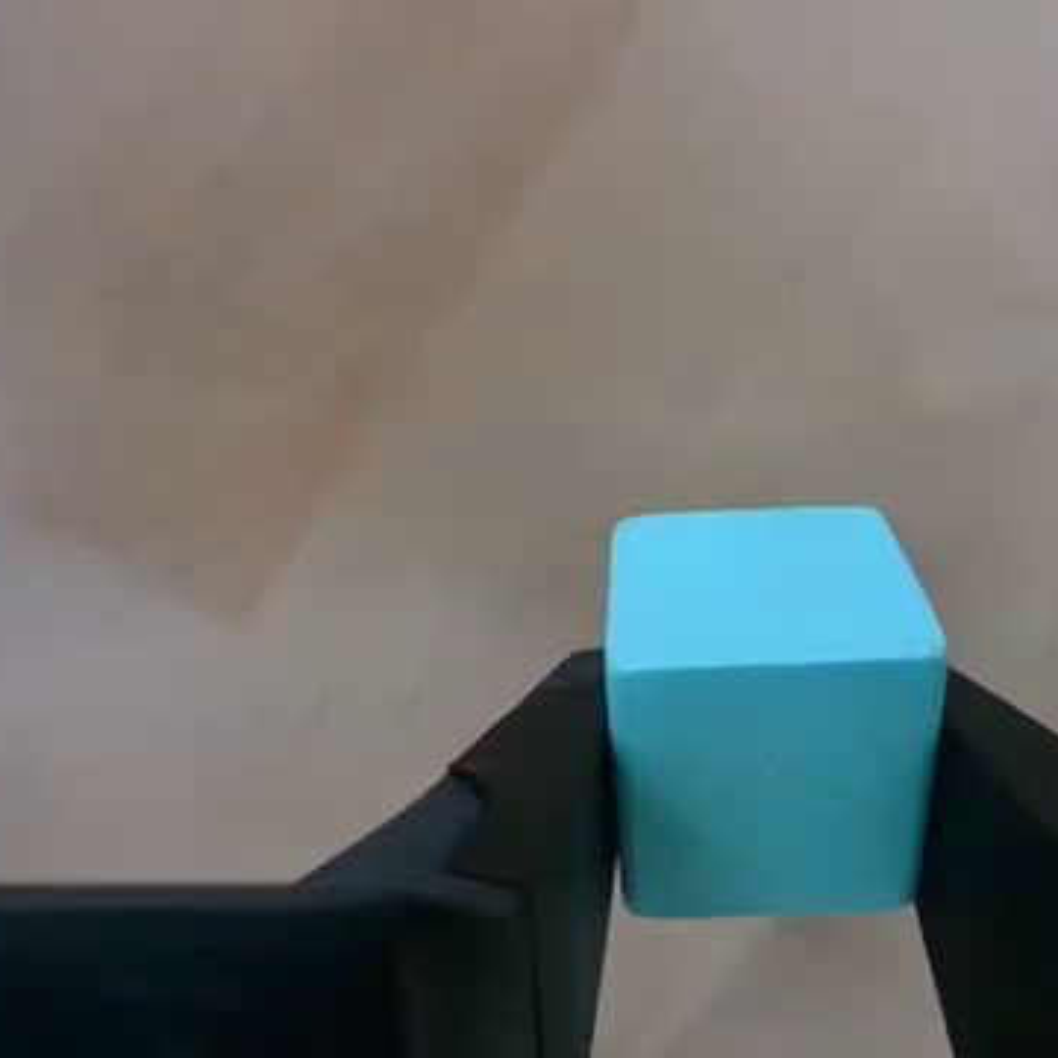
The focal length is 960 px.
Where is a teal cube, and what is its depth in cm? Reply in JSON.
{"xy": [780, 662], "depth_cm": 8.0}
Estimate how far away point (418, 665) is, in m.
0.122
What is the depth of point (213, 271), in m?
0.099
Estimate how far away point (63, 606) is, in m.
0.113
